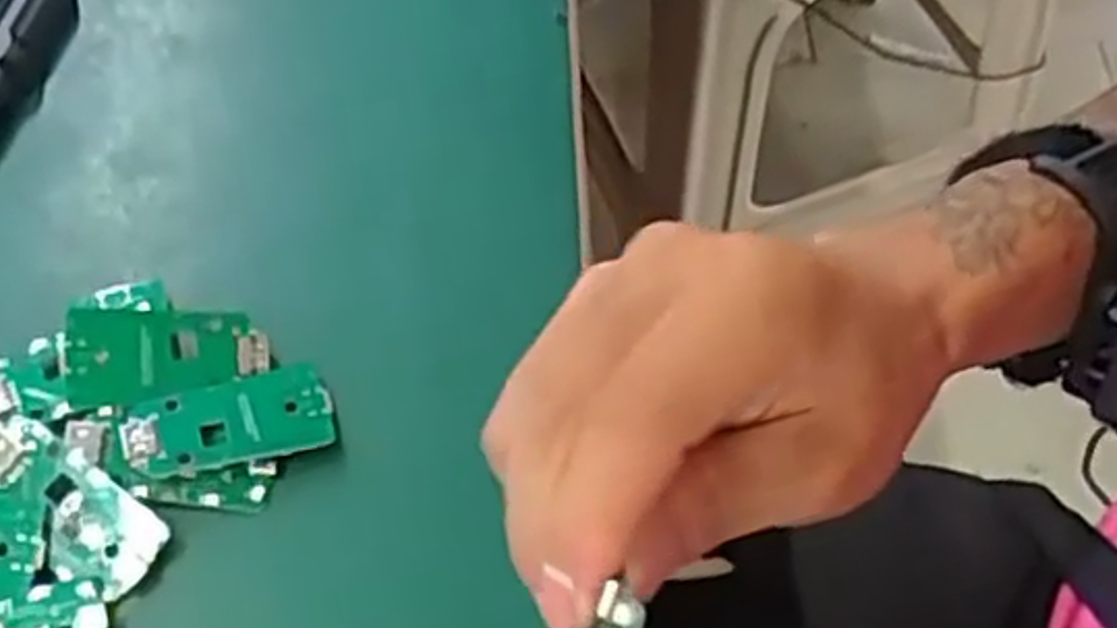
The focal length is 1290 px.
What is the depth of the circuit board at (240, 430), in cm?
40.5
